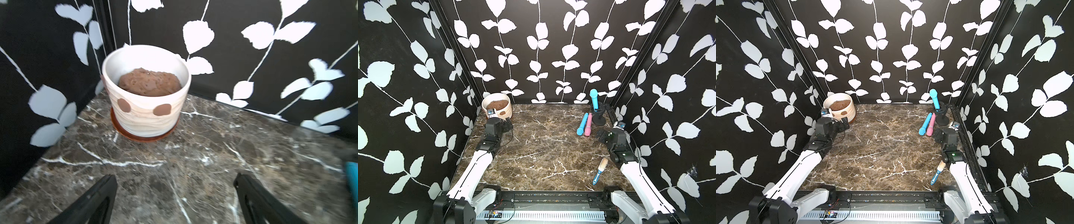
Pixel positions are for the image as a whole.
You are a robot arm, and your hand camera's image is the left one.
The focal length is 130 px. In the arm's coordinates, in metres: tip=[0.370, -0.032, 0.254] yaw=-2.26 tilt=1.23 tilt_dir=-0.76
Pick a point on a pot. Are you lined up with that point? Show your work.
Pot: pixel (145, 120)
Spot straight below the gripper: (154, 214)
Error right in the image ≈ -0.046 m
Error up in the image ≈ 0.145 m
Image right, in the arm's axes = (cos(yaw), sin(yaw)) = (cos(-2.26), sin(-2.26)) = (-0.636, -0.772)
Image up, in the arm's axes = (-sin(yaw), cos(yaw)) = (0.772, -0.636)
Move = error right · image right + error up · image up = -0.046 · (-0.636, -0.772) + 0.145 · (0.772, -0.636) = (0.141, -0.057) m
New position = tip + move = (0.370, -0.032) + (0.141, -0.057) = (0.511, -0.089) m
Length of the move = √(0.141² + (-0.057)²) = 0.152 m
Lined up (within 0.02 m)? 0.152 ≥ 0.02, so no
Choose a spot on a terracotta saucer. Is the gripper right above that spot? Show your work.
Terracotta saucer: pixel (142, 139)
Spot straight below the gripper: (154, 214)
Error right in the image ≈ -0.052 m
Error up in the image ≈ 0.148 m
Image right, in the arm's axes = (cos(yaw), sin(yaw)) = (cos(-2.26), sin(-2.26)) = (-0.636, -0.772)
Image up, in the arm's axes = (-sin(yaw), cos(yaw)) = (0.772, -0.636)
Move = error right · image right + error up · image up = -0.052 · (-0.636, -0.772) + 0.148 · (0.772, -0.636) = (0.147, -0.054) m
New position = tip + move = (0.370, -0.032) + (0.147, -0.054) = (0.517, -0.086) m
Length of the move = √(0.147² + (-0.054)²) = 0.157 m
Lined up (within 0.02 m)? 0.157 ≥ 0.02, so no
